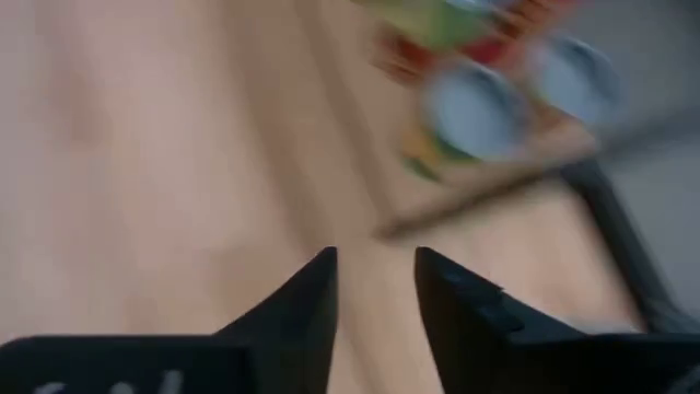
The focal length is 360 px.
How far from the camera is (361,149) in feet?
1.030

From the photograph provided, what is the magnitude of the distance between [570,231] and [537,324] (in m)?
0.328

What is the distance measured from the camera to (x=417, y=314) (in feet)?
0.945

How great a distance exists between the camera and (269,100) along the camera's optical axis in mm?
308

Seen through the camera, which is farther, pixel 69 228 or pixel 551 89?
pixel 551 89

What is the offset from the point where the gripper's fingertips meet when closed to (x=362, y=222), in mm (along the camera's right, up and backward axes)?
(3, -1, -188)

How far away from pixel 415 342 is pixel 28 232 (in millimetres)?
294

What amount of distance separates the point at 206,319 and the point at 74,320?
0.279 ft

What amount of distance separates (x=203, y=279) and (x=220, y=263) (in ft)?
0.053

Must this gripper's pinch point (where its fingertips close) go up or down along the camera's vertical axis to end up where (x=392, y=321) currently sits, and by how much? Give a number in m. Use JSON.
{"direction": "down", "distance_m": 0.079}

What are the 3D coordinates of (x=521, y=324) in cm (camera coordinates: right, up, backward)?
(3.0, -2.2, -6.1)

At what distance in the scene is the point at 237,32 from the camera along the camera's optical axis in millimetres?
318

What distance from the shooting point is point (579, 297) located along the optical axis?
12.64 inches

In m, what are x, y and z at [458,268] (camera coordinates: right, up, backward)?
(0.028, -0.017, -0.088)

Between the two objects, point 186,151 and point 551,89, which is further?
point 551,89

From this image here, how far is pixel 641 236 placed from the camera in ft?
1.112

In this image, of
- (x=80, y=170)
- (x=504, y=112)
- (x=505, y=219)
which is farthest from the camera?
(x=505, y=219)

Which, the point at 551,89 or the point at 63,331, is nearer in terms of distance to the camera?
the point at 63,331

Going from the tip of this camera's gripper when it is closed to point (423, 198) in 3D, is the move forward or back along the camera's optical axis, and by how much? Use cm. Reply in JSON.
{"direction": "forward", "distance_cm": 15.4}

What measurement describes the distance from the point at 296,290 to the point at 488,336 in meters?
0.038

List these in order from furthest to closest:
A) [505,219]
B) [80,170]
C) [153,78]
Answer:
[505,219]
[153,78]
[80,170]

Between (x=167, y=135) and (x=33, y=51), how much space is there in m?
0.123

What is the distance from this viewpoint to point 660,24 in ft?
1.391

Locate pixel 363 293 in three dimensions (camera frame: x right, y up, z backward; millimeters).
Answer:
(14, -76, -284)

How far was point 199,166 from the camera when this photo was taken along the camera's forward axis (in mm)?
282

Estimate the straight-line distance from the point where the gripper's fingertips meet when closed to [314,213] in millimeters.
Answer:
186

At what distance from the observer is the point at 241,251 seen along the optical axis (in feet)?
0.894
